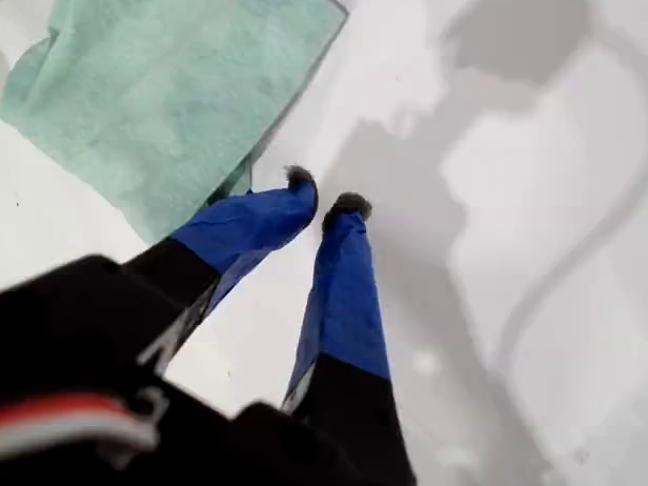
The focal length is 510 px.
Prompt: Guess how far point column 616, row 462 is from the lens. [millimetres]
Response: Its depth is about 216 millimetres.

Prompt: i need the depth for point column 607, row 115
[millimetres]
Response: The camera is 183 millimetres from point column 607, row 115.

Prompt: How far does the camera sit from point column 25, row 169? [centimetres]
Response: I'd say 39.0 centimetres.

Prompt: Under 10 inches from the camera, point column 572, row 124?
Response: yes

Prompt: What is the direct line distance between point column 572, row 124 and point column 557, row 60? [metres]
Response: Around 0.024 metres, point to point.

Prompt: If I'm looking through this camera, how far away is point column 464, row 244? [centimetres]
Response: It's about 22.2 centimetres away.

